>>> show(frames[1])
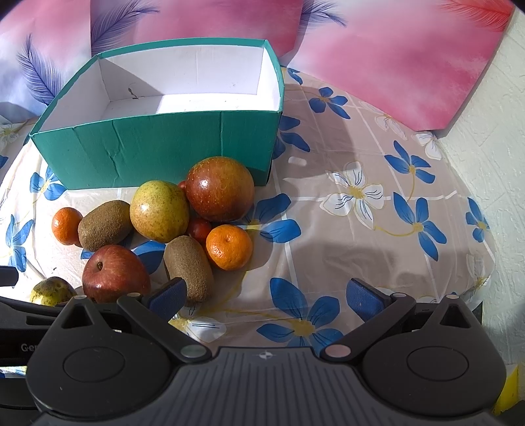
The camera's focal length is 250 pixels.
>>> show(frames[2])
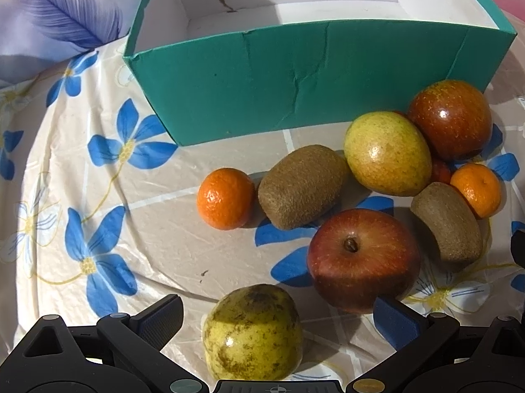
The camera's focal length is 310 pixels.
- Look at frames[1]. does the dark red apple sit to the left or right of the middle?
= left
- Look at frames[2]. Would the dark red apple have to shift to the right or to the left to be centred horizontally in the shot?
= left
